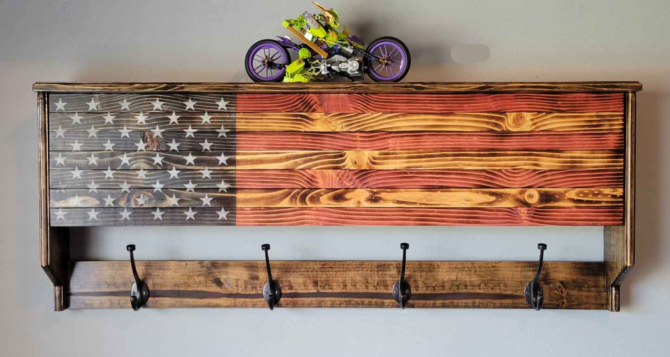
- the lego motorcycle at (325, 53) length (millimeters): 322
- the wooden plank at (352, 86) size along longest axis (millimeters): 1159
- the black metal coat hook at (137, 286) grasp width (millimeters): 34
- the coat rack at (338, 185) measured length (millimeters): 1150
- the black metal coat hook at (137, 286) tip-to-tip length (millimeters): 136
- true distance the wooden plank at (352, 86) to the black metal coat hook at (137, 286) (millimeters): 605
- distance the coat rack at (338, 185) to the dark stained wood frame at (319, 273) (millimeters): 210
